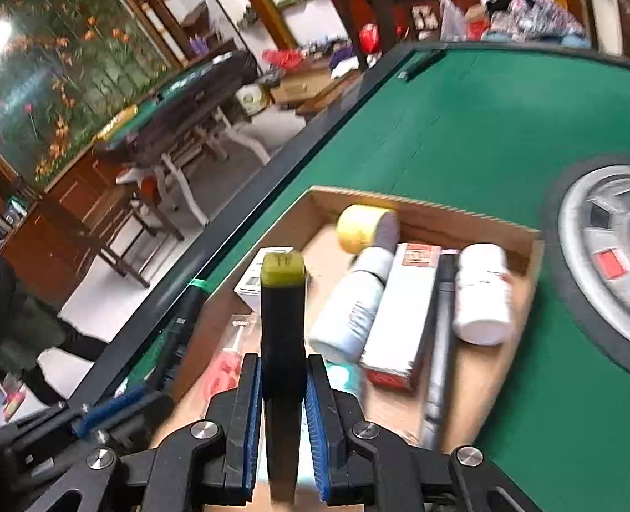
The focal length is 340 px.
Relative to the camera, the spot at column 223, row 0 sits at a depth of 2262 mm.
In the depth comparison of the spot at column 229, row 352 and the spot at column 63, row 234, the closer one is the spot at column 229, row 352.
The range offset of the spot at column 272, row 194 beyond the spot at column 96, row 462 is 329 mm.
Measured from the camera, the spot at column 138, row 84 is 2450 mm away.
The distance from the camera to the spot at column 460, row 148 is 318 mm.
